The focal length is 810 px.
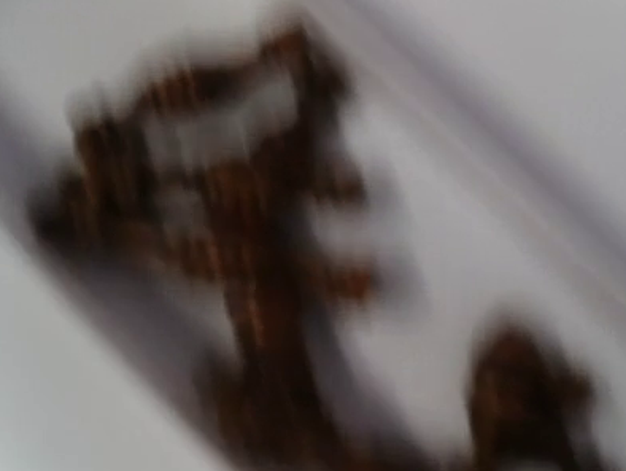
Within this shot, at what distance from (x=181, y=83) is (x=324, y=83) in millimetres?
32

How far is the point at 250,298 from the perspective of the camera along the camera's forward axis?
17.1 centimetres

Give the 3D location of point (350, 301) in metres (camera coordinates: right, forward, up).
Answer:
(0.008, 0.171, -0.014)

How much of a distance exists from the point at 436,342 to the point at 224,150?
64 mm

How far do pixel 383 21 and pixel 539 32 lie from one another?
3.9cm

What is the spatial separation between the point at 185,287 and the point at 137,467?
42 millimetres

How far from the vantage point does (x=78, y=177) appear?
0.181 meters

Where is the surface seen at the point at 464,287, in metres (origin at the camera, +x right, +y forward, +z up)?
(0.034, 0.181, -0.012)

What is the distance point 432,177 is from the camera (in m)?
0.186

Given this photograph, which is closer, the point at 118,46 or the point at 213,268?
the point at 213,268

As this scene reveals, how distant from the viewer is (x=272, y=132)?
18.2 cm

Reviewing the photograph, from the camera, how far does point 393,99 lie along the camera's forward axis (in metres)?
0.190

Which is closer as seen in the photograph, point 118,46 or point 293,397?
point 293,397

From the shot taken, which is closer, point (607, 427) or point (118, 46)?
point (607, 427)

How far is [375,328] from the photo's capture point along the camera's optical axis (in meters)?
0.181

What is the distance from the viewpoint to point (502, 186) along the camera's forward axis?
18.5 cm

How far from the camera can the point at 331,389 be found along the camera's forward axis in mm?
178

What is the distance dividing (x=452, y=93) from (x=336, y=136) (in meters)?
0.030

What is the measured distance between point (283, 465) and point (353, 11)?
0.107m

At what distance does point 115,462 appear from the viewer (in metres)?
0.180

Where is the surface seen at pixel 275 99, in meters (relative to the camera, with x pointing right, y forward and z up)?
(-0.009, 0.186, 0.031)
